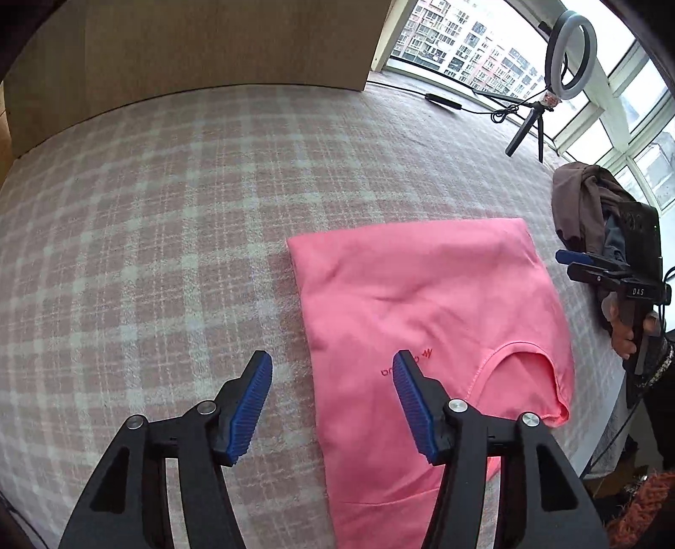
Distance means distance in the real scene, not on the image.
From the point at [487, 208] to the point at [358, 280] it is 219 mm.
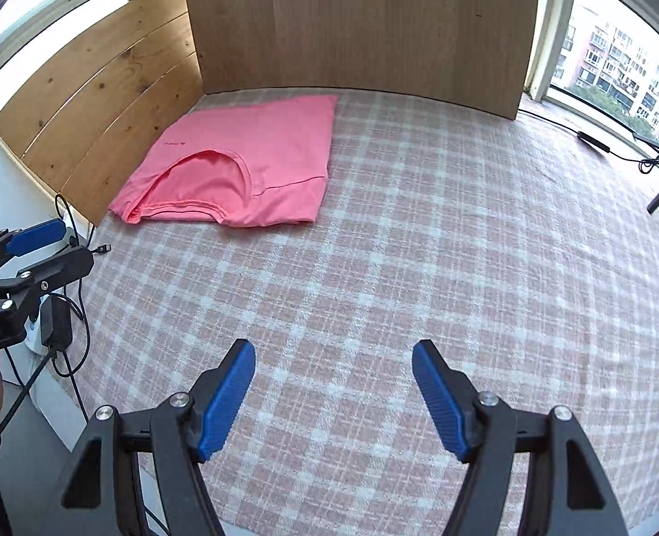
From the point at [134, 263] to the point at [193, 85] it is 366 mm.
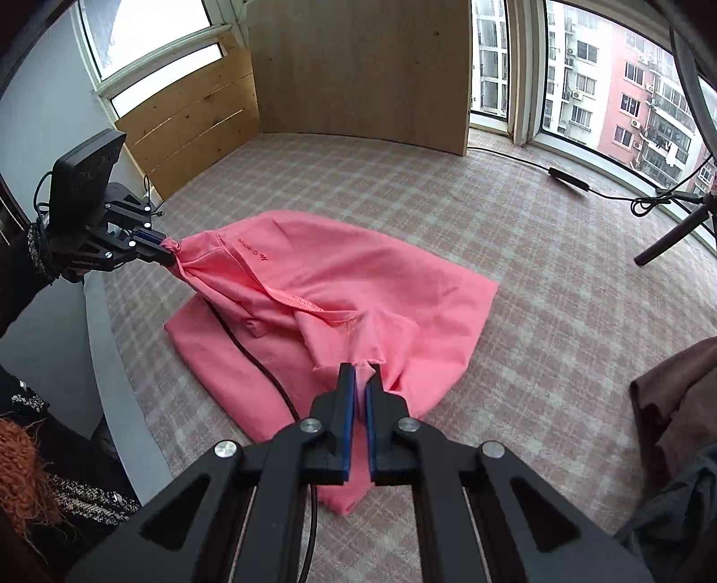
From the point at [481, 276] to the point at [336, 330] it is 137 mm.
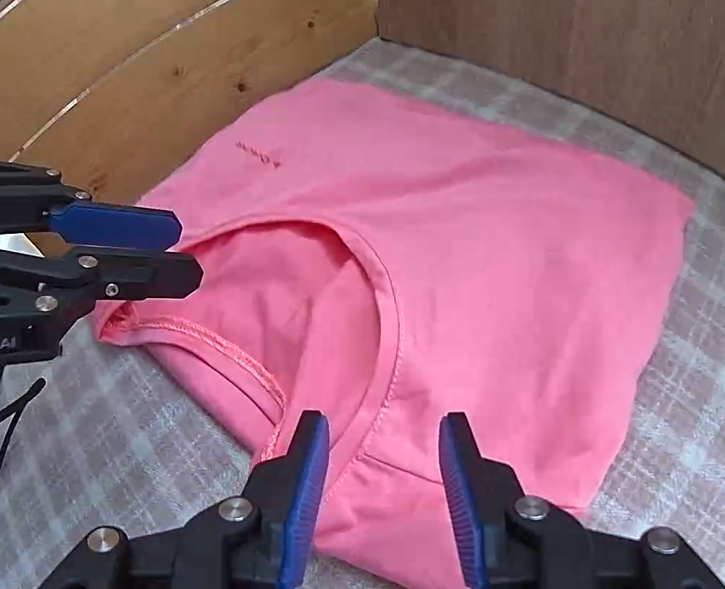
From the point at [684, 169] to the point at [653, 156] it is 23 mm.
